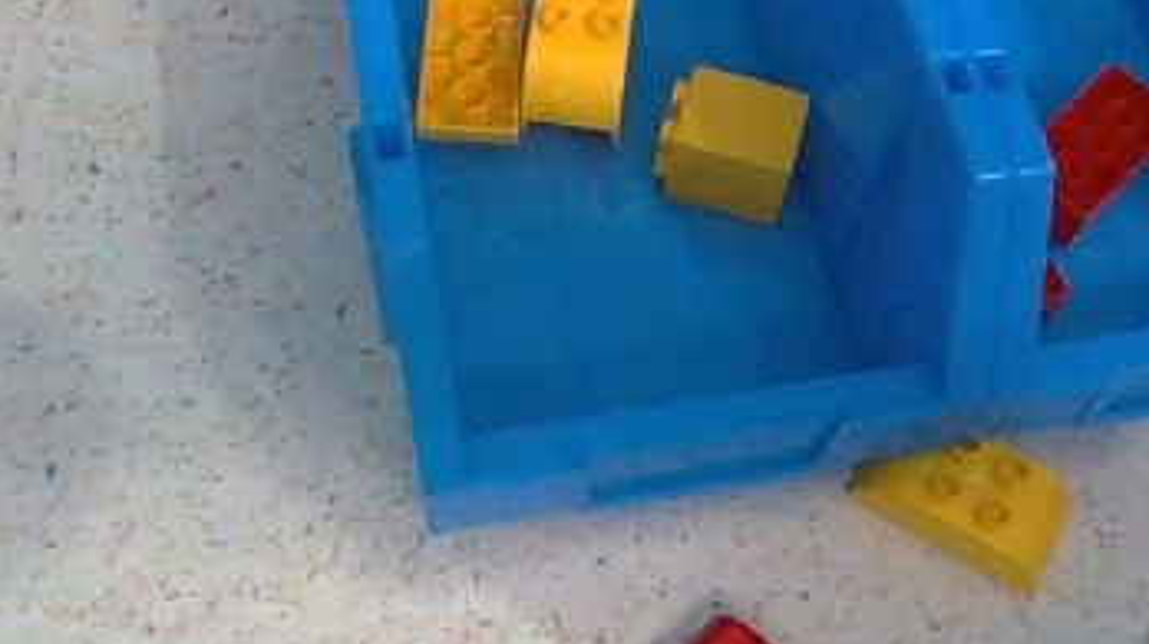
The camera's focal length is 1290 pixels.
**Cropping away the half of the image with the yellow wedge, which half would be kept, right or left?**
left

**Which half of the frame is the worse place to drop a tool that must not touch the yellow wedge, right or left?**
right

